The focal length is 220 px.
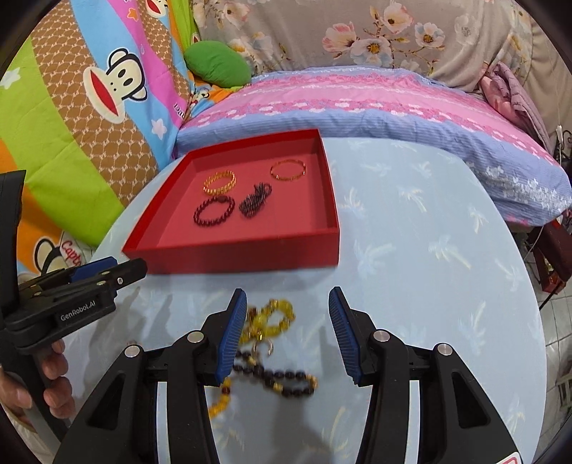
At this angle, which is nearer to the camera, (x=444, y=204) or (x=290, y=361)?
(x=290, y=361)

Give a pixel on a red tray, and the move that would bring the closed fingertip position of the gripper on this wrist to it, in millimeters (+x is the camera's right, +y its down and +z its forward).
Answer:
(229, 262), offset (-56, -15, 77)

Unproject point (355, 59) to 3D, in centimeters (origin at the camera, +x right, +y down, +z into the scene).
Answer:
(35.1, -93.1, 81.2)

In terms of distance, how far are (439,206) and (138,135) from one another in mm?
593

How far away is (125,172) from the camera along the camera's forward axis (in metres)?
0.366

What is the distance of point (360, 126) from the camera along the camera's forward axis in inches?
15.83

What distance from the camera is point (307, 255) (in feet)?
0.636

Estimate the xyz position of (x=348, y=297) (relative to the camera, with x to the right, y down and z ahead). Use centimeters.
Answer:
(5.4, 5.0, 18.7)

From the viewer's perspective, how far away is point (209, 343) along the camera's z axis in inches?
2.92

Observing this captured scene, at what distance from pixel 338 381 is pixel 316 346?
0.035 meters

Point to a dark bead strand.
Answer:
(282, 381)

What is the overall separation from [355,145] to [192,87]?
686 mm

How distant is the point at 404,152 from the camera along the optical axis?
1.090 feet

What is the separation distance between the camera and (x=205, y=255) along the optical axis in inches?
7.84

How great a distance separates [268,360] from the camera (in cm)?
16.1

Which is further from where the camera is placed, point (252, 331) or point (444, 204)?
point (444, 204)

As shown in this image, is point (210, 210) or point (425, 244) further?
point (210, 210)

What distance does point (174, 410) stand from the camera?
4.1 centimetres

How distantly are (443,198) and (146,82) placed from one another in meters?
0.694
